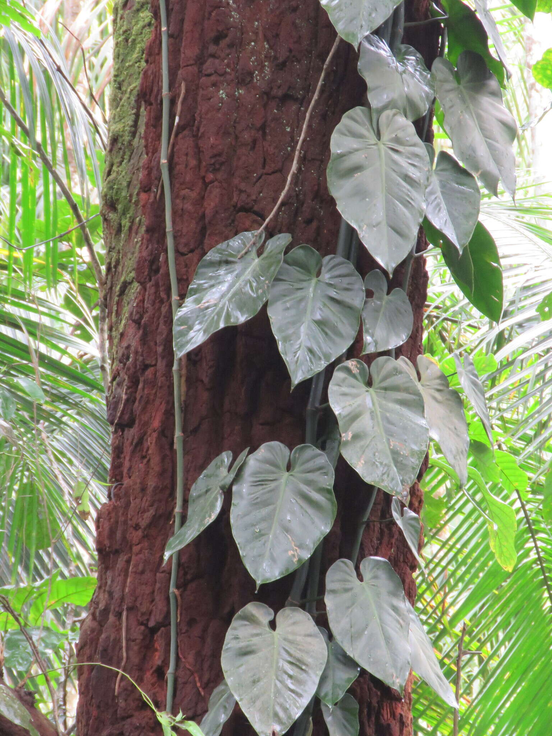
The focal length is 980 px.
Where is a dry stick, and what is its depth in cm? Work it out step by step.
Pixel: (297, 151)
Endpoints: (242, 257), (339, 36)
Span in the image = √((339 - 242)² + (257 - 36)²) = 241 px
Physical span ≈ 40.8 cm
Depth = focal length × physical span / span in the image = 980 × 40.8 / 241 = 165.9 cm
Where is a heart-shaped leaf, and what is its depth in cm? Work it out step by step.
Pixel: (379, 181)
Endpoints: (364, 107), (391, 272)
Span in the image = √((391 - 364)² + (272 - 107)²) = 167 px
Physical span ≈ 26.6 cm
Depth = focal length × physical span / span in the image = 980 × 26.6 / 167 = 156.1 cm
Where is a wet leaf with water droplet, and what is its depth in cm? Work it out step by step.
Pixel: (282, 509)
Endpoints: (260, 584), (299, 445)
Span in the image = √((299 - 260)² + (584 - 445)²) = 144 px
Physical span ≈ 22.2 cm
Depth = focal length × physical span / span in the image = 980 × 22.2 / 144 = 151.1 cm
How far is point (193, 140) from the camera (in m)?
1.79
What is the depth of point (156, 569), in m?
1.72
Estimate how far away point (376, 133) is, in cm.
162.8
